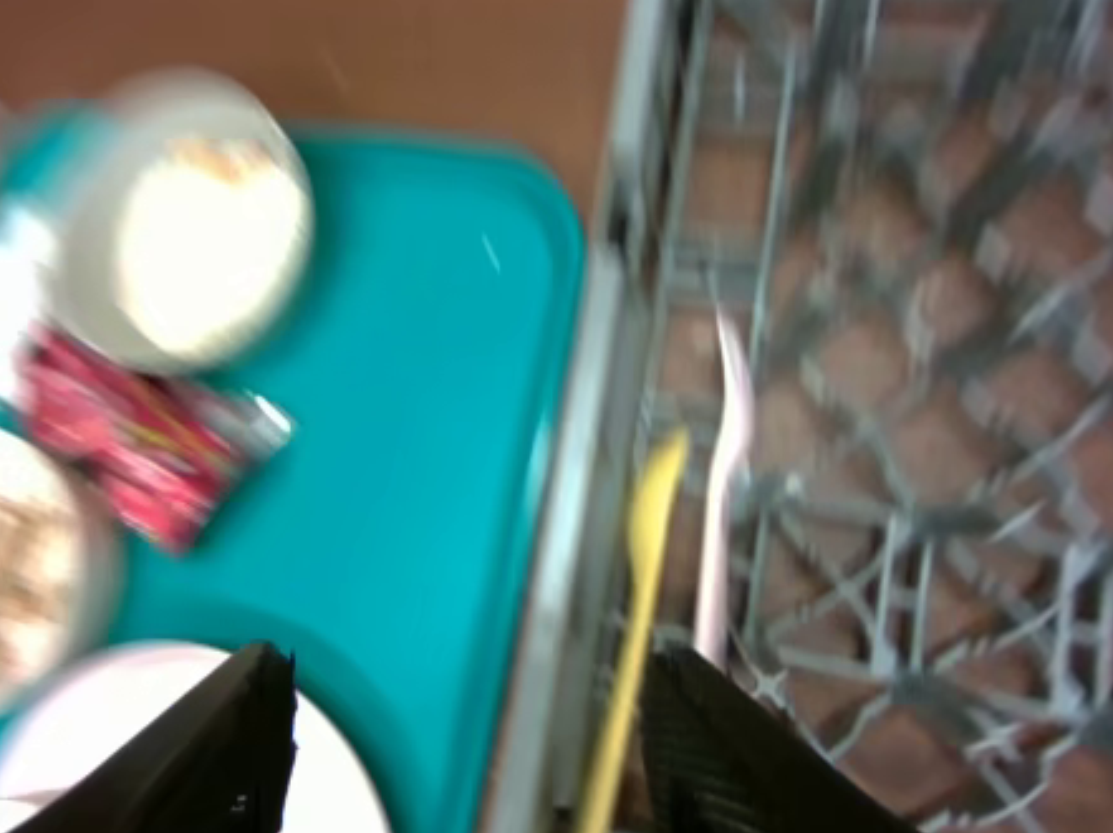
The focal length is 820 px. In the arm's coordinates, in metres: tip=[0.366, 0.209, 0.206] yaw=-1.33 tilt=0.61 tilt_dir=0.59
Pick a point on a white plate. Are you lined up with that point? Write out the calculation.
White plate: at (132, 680)
Going straight down, the gripper lands at: (579, 584)
Gap right in the picture ~ -0.189 m
Gap up in the picture ~ -0.051 m
Picture right, in the arm's axes = (cos(yaw), sin(yaw)) = (cos(-1.33), sin(-1.33)) = (0.238, -0.971)
Picture up, in the arm's axes = (-sin(yaw), cos(yaw)) = (0.971, 0.238)
Move = gap right * picture right + gap up * picture up = -0.189 * (0.238, -0.971) + (-0.051) * (0.971, 0.238) = (-0.095, 0.171) m
Target = tip + move = (0.366, 0.209) + (-0.095, 0.171) = (0.271, 0.380) m
Length of the move = sqrt((-0.095)**2 + 0.171**2) = 0.196 m
Lined up (within 0.02 m)? 0.196 >= 0.02, so no
